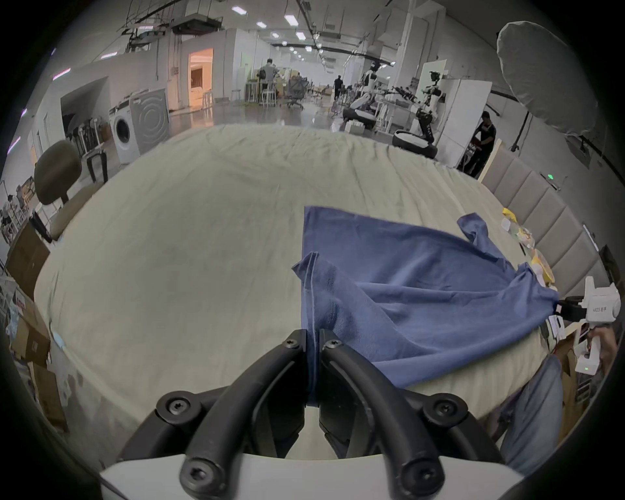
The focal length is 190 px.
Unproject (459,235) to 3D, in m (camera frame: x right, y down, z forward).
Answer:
(0.406, -0.043, 0.407)

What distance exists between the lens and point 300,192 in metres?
0.401

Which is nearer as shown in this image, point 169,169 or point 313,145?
point 169,169

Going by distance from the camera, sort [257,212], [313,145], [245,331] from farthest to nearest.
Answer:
[313,145] > [257,212] > [245,331]

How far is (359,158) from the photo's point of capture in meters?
0.610

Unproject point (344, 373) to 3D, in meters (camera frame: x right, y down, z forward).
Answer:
(0.013, 0.052, 0.067)

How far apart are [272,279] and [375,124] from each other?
4.271 meters

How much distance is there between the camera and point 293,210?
0.356 metres

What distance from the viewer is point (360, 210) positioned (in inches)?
15.28

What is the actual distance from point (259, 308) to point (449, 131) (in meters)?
3.795

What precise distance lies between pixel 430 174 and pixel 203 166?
0.876 metres

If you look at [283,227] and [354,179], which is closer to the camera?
[283,227]

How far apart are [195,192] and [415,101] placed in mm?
2899

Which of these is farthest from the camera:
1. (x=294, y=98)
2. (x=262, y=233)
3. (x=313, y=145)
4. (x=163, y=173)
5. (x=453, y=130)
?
(x=294, y=98)

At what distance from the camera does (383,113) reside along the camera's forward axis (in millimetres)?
3384

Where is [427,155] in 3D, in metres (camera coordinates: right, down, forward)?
(1.762, -1.456, 2.244)

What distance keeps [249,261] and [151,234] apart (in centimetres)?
21.7

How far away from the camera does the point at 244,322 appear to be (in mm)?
206

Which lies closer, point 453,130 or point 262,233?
point 262,233

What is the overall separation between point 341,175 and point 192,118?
5.053m

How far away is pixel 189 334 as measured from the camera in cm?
18.0

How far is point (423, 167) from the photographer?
733 millimetres

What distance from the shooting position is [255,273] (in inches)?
9.99
